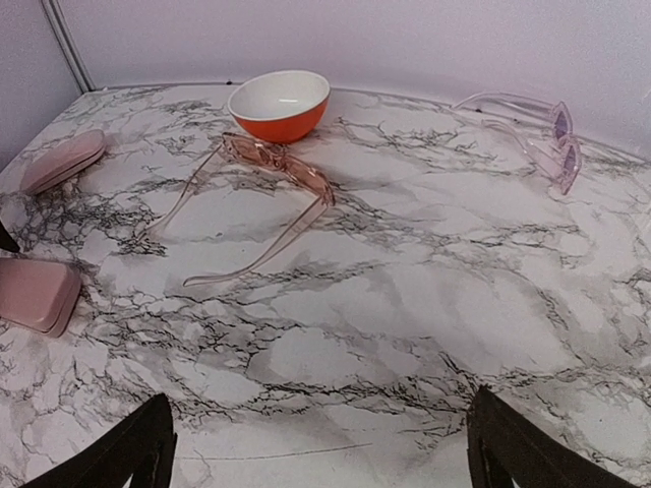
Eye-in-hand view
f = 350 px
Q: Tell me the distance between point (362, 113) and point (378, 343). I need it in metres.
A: Point (362, 113) and point (378, 343) sit about 0.300 m from each other.
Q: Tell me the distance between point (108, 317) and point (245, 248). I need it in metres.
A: Point (108, 317) and point (245, 248) sit about 0.145 m from each other.
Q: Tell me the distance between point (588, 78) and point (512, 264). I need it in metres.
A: Point (588, 78) and point (512, 264) sit about 0.306 m from each other.
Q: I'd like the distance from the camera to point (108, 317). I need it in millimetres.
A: From where the picture was taken, point (108, 317) is about 276 mm away.
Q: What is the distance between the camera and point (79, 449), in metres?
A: Point (79, 449) has a depth from the camera of 0.200 m.
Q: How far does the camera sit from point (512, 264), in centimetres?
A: From the viewpoint of this photo, point (512, 264) is 26.8 cm away.
